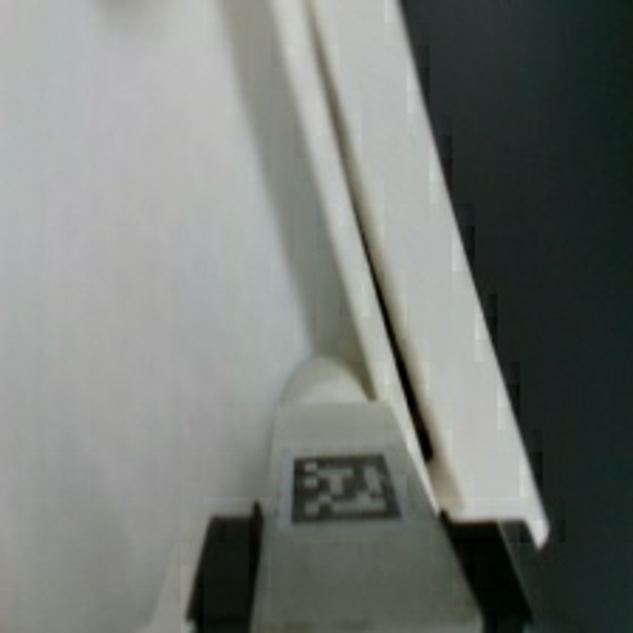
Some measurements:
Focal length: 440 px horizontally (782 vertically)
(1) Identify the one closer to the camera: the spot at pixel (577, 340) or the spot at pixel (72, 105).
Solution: spot at pixel (72, 105)
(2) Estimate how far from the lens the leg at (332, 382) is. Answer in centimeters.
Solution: 14.1
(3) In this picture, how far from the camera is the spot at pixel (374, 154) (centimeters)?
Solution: 12.3
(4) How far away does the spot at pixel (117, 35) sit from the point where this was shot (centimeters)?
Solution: 14.0
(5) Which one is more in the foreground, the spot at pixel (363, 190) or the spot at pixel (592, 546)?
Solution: spot at pixel (363, 190)
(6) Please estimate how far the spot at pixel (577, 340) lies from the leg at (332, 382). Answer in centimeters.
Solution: 9.3
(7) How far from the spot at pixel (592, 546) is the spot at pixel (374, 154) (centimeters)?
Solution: 12.4
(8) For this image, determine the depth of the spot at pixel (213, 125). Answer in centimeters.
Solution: 14.4
